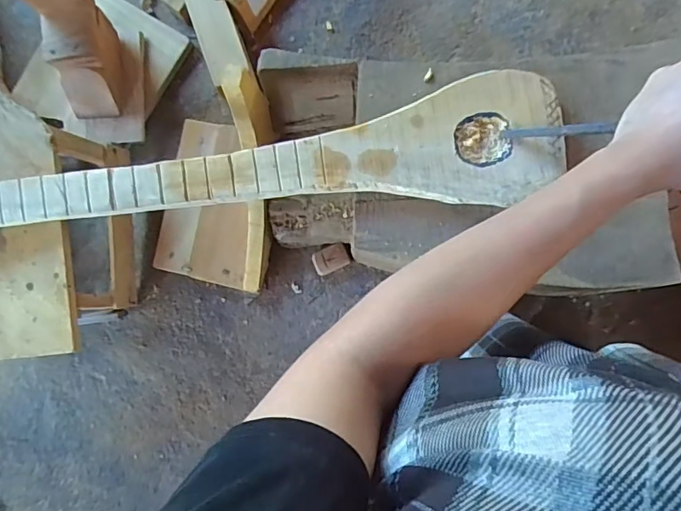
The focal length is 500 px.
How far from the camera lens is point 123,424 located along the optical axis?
0.652 meters

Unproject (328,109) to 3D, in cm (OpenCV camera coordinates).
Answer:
(-1.5, -15.6, 55.1)

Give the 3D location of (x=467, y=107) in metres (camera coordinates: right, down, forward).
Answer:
(0.110, -0.128, 0.449)

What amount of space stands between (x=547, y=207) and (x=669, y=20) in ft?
1.595

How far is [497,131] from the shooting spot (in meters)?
0.453

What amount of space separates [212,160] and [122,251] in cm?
26.2

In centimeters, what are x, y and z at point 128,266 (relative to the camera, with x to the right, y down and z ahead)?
(-28.6, 1.6, 65.7)

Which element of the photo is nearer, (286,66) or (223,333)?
(286,66)

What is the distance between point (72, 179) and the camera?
0.474 m

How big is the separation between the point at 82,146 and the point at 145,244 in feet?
0.484

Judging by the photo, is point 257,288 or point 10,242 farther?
point 257,288

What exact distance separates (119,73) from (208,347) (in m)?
0.381

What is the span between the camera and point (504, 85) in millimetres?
449

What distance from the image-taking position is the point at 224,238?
2.095 ft

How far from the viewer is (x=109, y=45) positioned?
2.156 ft

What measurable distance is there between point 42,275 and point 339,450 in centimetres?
41.7

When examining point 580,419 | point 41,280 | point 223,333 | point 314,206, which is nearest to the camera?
point 580,419

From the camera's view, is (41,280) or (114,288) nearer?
(41,280)

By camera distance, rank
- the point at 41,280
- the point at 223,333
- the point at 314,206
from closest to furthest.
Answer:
1. the point at 41,280
2. the point at 314,206
3. the point at 223,333

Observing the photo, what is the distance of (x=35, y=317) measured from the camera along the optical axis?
495 millimetres

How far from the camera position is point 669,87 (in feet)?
1.130

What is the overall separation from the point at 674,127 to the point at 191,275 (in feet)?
1.736

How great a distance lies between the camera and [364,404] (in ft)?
0.826
